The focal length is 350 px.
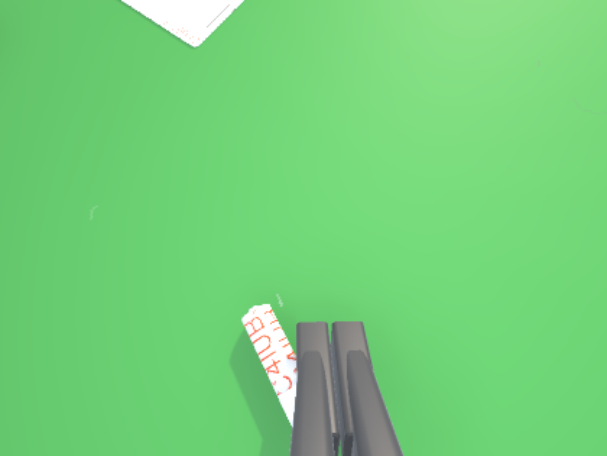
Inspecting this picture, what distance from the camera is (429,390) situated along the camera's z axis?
4.57 inches

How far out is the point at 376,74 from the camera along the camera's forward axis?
14.6 cm

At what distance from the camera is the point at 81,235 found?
0.482 feet

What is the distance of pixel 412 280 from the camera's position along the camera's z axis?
124 millimetres

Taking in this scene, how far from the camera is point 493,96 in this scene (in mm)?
136

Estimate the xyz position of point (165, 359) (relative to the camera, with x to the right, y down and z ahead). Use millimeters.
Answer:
(-49, 46, 130)

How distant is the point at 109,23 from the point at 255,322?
17.3cm

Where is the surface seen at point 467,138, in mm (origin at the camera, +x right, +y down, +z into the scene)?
(63, -35, 134)

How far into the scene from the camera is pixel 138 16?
17.4cm

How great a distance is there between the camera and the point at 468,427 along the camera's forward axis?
0.113 metres

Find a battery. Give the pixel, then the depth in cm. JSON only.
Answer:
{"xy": [273, 353], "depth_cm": 11.5}

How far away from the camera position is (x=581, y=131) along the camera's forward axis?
0.128 meters
